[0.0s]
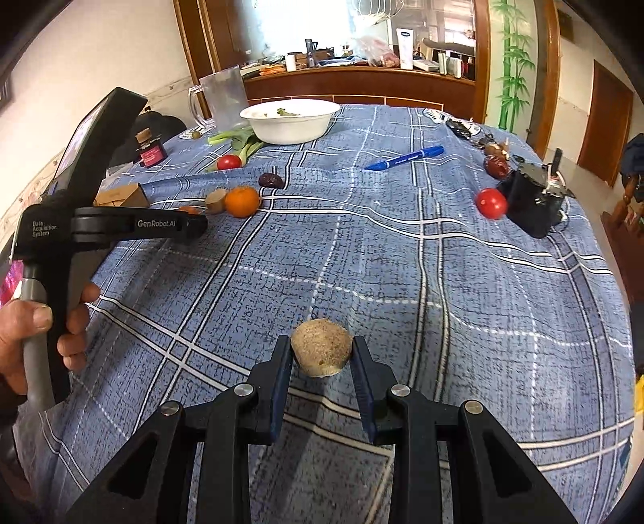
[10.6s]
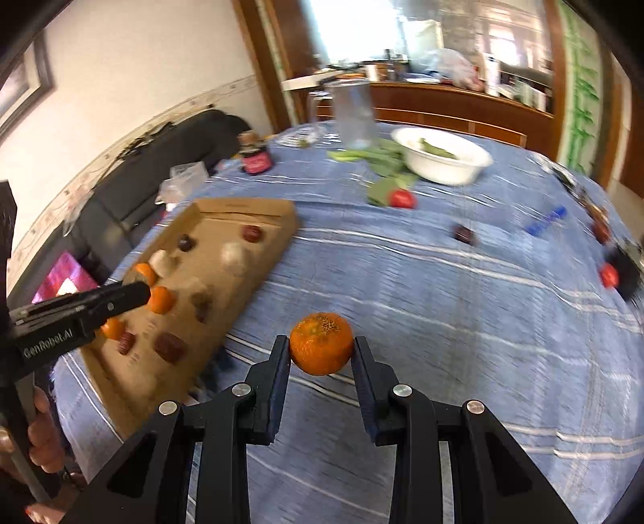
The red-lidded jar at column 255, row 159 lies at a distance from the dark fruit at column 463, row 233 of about 38.9 cm.
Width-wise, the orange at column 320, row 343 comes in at 3.0 cm.
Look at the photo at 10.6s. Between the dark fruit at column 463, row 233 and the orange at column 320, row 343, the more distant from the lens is the dark fruit.
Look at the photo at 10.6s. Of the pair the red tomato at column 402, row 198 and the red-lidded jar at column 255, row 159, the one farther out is the red-lidded jar.
